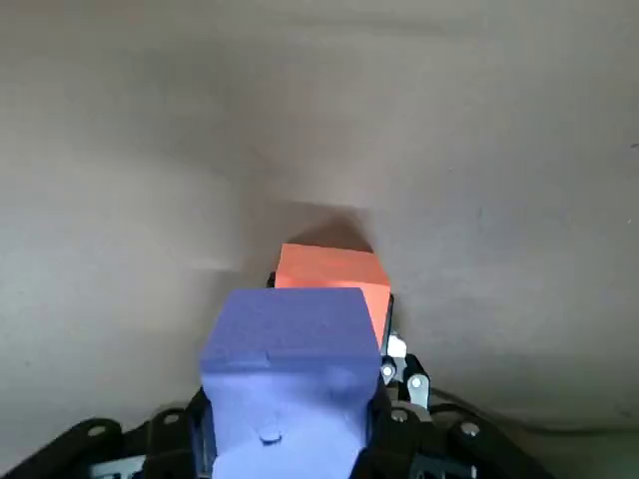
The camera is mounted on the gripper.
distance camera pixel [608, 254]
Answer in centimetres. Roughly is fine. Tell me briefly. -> Pixel [608, 254] is at a depth of 27 cm.
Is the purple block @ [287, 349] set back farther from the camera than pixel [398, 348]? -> No
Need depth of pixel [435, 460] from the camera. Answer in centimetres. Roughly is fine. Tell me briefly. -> The depth of pixel [435, 460] is 10 cm.
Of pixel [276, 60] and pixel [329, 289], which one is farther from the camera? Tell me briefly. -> Out of pixel [329, 289] and pixel [276, 60], the one further from the camera is pixel [276, 60].
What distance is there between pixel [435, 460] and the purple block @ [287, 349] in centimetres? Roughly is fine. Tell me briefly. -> A straight line from pixel [435, 460] to the purple block @ [287, 349] would be 5 cm long.
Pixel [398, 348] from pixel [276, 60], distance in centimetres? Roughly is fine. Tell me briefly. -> Straight-line distance, pixel [398, 348] to pixel [276, 60]: 19 cm.
